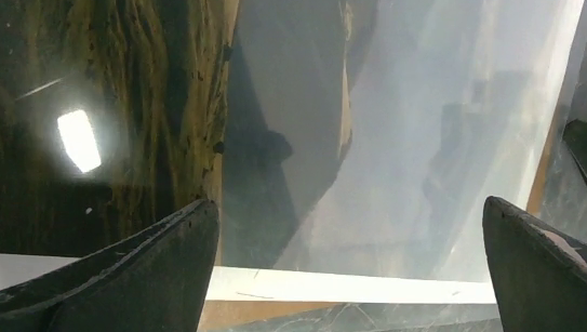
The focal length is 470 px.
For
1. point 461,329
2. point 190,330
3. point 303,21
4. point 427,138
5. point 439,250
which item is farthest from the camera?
point 461,329

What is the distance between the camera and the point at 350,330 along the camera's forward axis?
22.0 centimetres

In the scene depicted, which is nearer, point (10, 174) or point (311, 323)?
point (10, 174)

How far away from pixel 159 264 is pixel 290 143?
3.12 inches

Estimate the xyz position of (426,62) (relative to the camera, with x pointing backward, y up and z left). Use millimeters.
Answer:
(-208, 48, -61)

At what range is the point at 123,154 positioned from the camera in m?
0.145

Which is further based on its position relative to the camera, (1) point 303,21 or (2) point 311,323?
(2) point 311,323

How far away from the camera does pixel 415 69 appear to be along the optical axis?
8.09 inches

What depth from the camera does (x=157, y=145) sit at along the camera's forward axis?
0.492 ft

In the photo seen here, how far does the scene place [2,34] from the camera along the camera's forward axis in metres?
0.126

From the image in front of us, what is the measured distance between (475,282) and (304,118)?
161mm

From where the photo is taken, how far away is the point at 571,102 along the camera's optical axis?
0.974ft

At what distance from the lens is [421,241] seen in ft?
0.758

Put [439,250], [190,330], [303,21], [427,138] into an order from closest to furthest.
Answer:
[190,330], [303,21], [427,138], [439,250]

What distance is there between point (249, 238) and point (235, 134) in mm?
39

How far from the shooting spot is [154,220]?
15.4 cm

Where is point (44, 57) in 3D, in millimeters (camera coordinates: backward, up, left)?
(-131, 29, 65)

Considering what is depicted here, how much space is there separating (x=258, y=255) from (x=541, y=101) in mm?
204

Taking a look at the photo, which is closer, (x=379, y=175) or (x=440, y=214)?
(x=379, y=175)

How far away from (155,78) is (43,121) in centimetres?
3.2

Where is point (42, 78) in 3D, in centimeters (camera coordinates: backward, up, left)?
(-13.1, 2.3, 6.6)

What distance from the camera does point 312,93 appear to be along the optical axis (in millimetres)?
178

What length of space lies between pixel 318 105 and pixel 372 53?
34 mm
